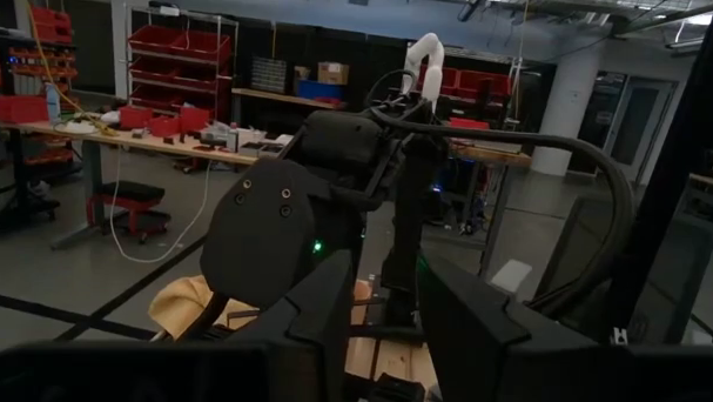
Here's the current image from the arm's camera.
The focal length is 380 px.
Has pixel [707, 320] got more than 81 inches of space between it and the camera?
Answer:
yep
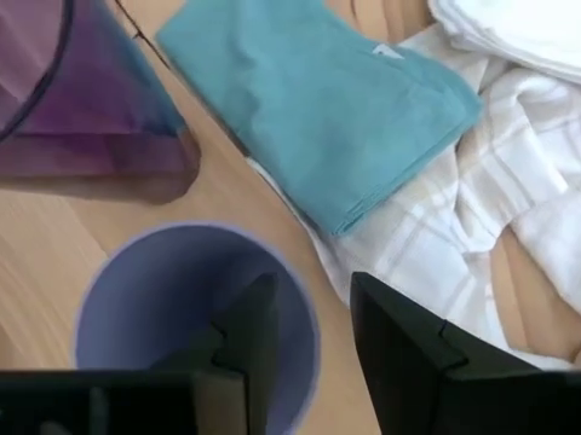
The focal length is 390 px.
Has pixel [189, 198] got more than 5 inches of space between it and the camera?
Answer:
yep
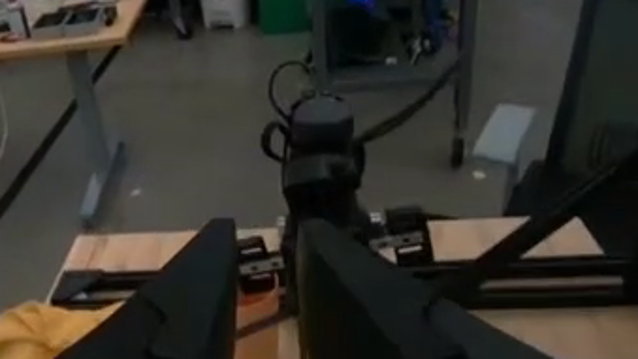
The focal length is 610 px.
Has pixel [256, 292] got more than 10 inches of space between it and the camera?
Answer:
yep
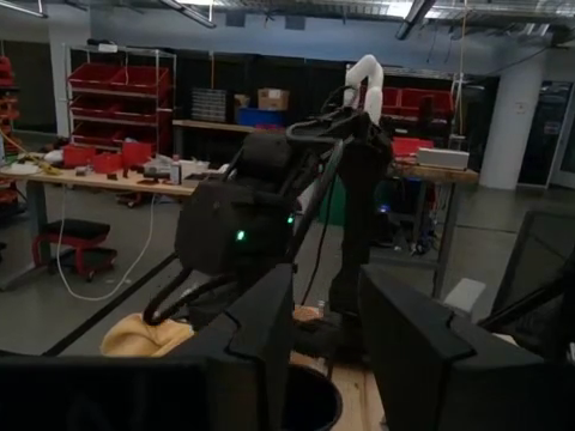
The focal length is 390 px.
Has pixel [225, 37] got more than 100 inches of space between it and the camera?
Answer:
yep
